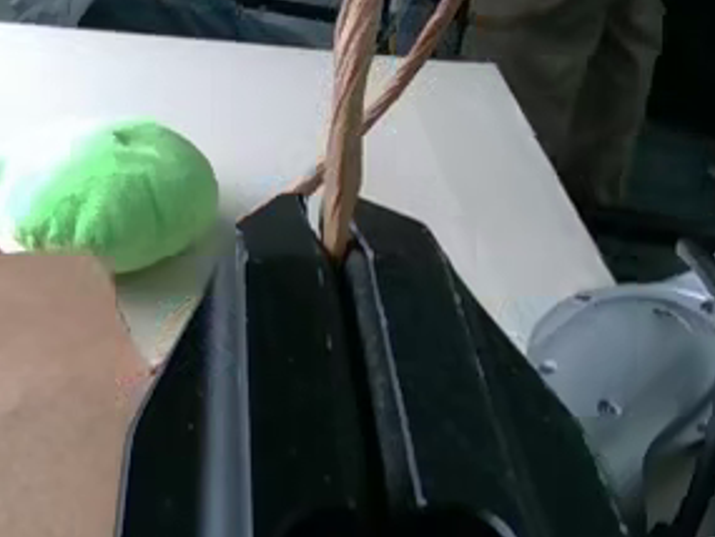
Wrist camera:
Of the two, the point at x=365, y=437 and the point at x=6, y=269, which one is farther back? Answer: The point at x=6, y=269
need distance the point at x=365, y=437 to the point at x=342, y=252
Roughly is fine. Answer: Approximately 0.02 m
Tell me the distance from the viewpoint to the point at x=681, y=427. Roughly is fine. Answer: Approximately 0.24 m
